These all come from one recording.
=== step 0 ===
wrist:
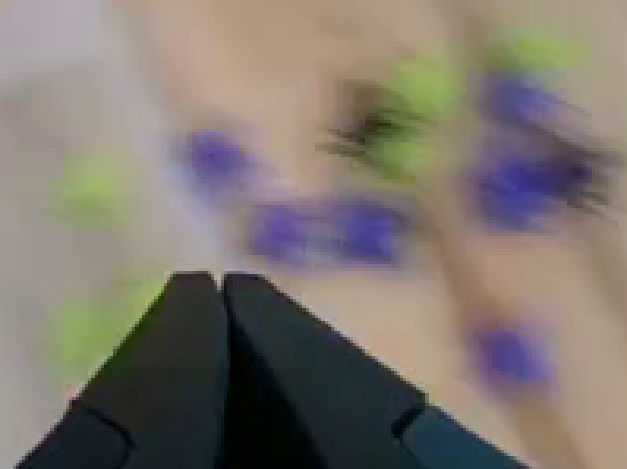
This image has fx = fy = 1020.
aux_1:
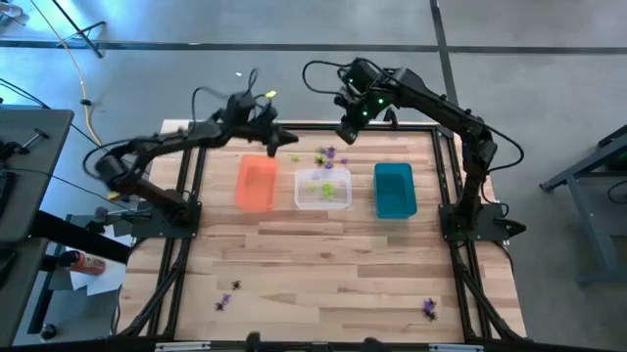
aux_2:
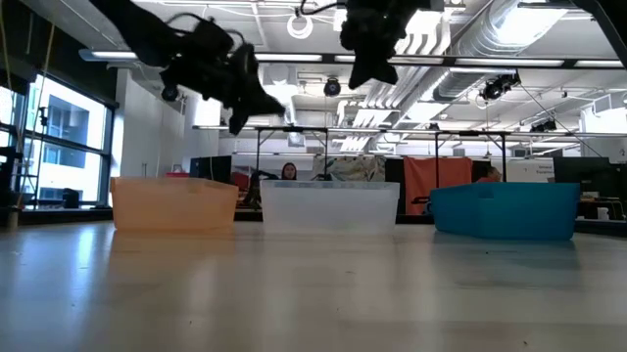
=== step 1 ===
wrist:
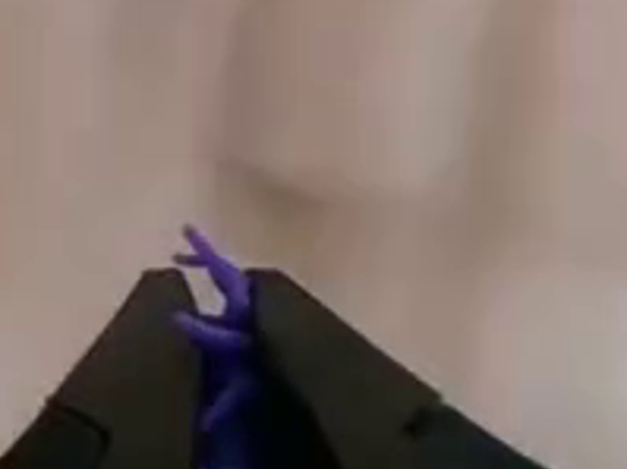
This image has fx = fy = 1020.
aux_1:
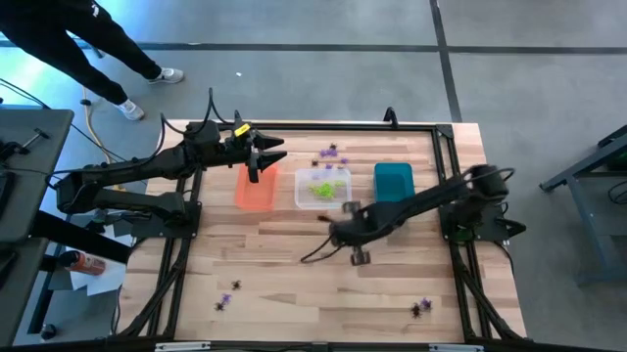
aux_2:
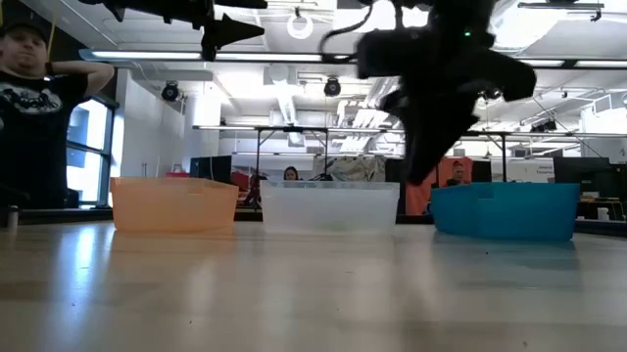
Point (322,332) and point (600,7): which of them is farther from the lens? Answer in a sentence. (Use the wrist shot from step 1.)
Between point (322,332) and point (600,7), the greater distance from the camera belongs to point (600,7).

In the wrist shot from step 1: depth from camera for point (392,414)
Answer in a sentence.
Point (392,414) appears at a camera distance of 0.077 metres.

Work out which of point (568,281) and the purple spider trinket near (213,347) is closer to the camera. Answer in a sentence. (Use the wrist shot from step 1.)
Between point (568,281) and the purple spider trinket near (213,347), the one closer to the camera is the purple spider trinket near (213,347).

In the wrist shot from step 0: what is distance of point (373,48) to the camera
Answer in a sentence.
The depth of point (373,48) is 0.364 metres.

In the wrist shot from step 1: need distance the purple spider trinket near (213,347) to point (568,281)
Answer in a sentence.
The distance separating the purple spider trinket near (213,347) and point (568,281) is roughly 0.125 metres.

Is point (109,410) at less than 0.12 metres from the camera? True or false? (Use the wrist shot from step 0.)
True

